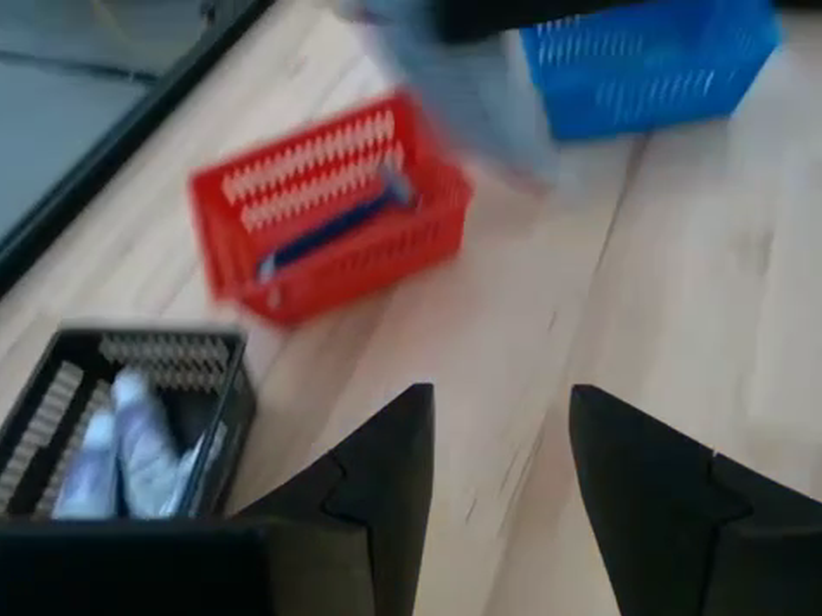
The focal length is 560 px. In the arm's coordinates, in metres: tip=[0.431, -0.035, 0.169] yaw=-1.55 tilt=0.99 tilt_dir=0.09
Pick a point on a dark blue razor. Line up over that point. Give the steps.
Dark blue razor: at (329, 225)
Going straight down, the gripper lands at: (522, 590)
Error right in the image ≈ -0.110 m
Error up in the image ≈ 0.216 m
Image right, in the arm's axes = (cos(yaw), sin(yaw)) = (cos(-1.55), sin(-1.55)) = (0.021, -1.000)
Image up, in the arm's axes = (-sin(yaw), cos(yaw)) = (1.000, 0.021)
Move = error right * image right + error up * image up = -0.110 * (0.021, -1.000) + 0.216 * (1.000, 0.021) = (0.214, 0.115) m
Goal = tip + move = (0.431, -0.035) + (0.214, 0.115) = (0.645, 0.080) m
Length of the move = sqrt(0.214^2 + 0.115^2) = 0.243 m
Lined up before the move (within 0.02 m)? 0.243 >= 0.02, so no
